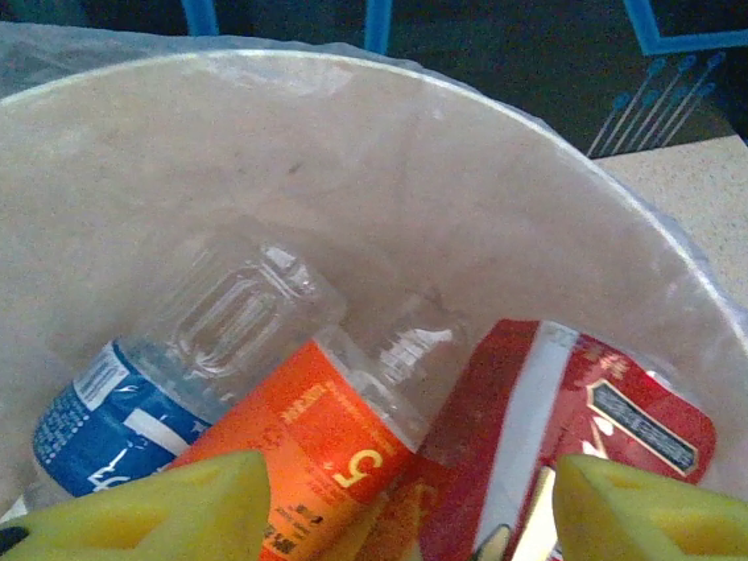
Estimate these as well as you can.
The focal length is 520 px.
[INFO] TCP line-up move for the bin seen at [377, 159] (inches; positive means right and down): (-0.5, -1.1)
[INFO] forward TCP travel left to the blue label seen at [127, 409] (inches): 2.9
[INFO] distance from fingertips to the red-labelled bottle seen at [562, 409] (inches): 2.5
[INFO] the blue label seen at [127, 409] sideways correction (inches; positive means right): -4.0
[INFO] TCP to the bin seen at [377, 159] along tool axis (inches): 5.3
[INFO] finger-to-orange-labelled bottle seen at [311, 436] gap (inches): 2.9
